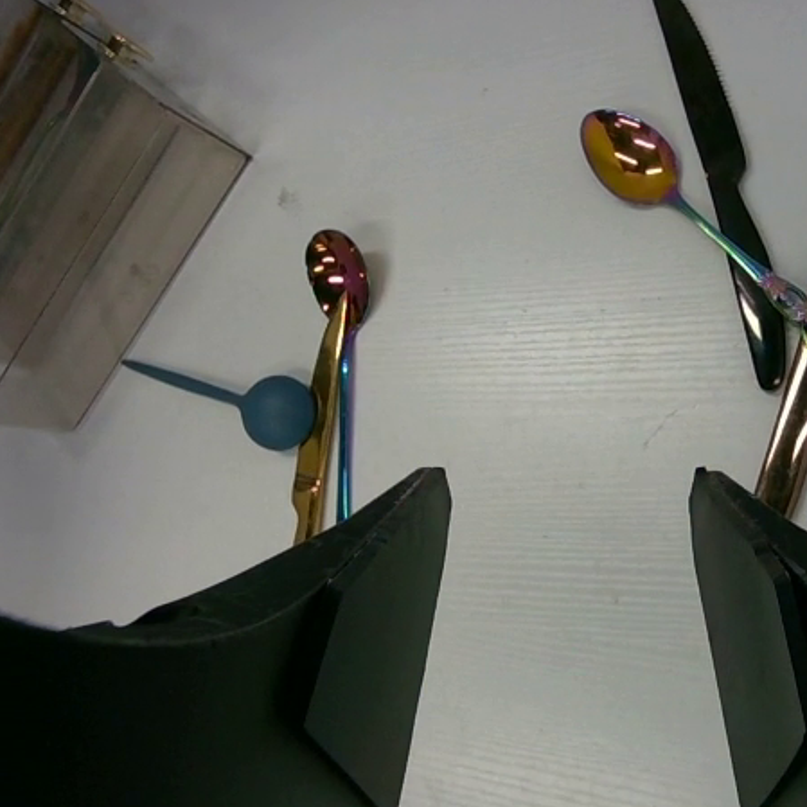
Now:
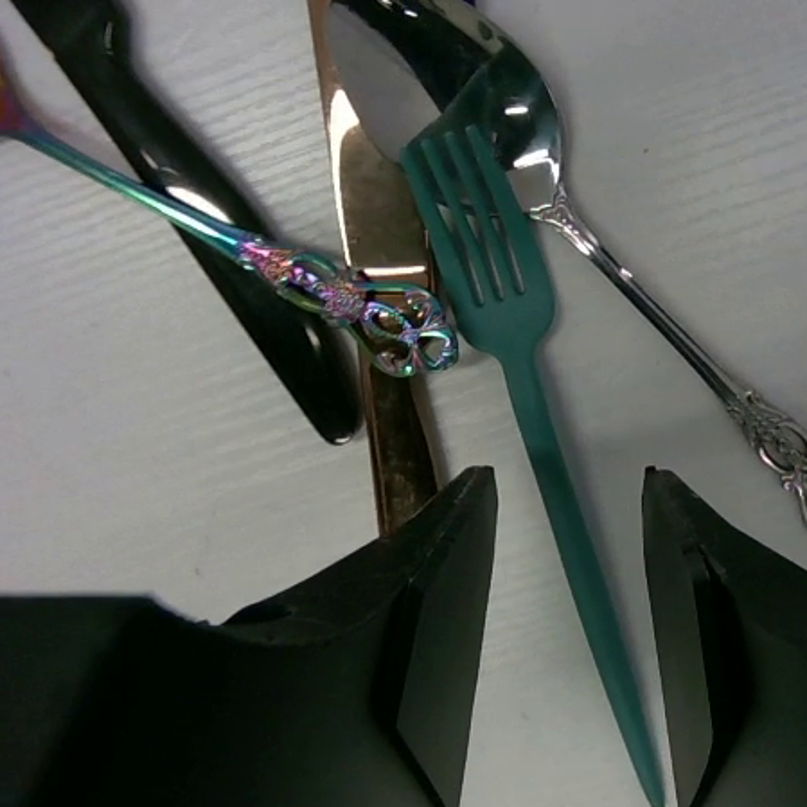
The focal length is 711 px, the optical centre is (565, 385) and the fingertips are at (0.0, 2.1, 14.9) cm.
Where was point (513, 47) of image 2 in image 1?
out of view
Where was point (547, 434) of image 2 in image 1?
out of view
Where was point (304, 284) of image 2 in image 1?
[787, 301]
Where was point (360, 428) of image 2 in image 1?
[782, 384]
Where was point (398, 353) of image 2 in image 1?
out of view
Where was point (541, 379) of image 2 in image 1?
out of view
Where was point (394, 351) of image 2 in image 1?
out of view
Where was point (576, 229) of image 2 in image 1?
out of view
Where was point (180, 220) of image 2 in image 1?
[732, 255]
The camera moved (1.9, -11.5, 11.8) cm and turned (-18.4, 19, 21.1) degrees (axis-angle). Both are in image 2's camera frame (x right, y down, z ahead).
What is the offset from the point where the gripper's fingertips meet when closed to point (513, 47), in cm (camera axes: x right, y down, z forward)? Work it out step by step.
Same point in image 1: out of view, so can't triangulate
Depth ≈ 13.2 cm
Right of the camera = (x - centre x) · depth / focal length = (513 - 565) · 13.2 / 711 = -1.0 cm
Down from the camera = (y - centre y) · depth / focal length = (47 - 385) · 13.2 / 711 = -6.3 cm
Offset = (right, down, depth) - fingertips = (-1.0, -6.3, 13.2) - (0.0, 2.1, 14.9) = (-1.0, -8.4, -1.7) cm
Would closing now pinch that exact spot? no
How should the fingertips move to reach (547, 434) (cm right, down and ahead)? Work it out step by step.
Same point in image 1: out of view, so can't triangulate
Depth ≈ 15.8 cm
Right of the camera = (x - centre x) · depth / focal length = (547 - 565) · 15.8 / 711 = -0.4 cm
Down from the camera = (y - centre y) · depth / focal length = (434 - 385) · 15.8 / 711 = 1.1 cm
Offset = (right, down, depth) - fingertips = (-0.4, 1.1, 15.8) - (0.0, 2.1, 14.9) = (-0.4, -1.0, 0.9) cm
Would closing now pinch that exact spot? maybe
